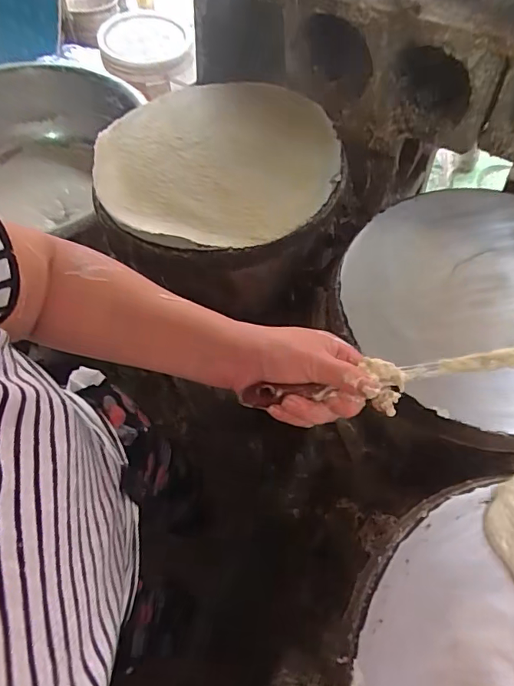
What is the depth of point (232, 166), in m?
0.708
